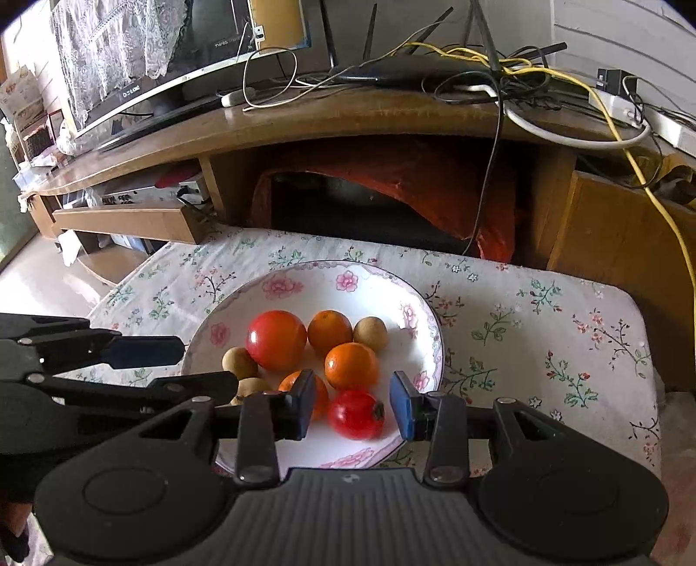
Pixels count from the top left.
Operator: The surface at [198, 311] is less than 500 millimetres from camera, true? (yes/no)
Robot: Yes.
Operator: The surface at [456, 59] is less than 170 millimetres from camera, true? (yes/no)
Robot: No.
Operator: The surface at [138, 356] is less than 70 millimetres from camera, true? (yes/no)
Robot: No.
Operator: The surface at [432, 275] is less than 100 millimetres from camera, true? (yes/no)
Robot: No.
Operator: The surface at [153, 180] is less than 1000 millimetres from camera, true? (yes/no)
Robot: Yes.
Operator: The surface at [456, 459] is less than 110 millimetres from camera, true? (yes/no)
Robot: Yes.
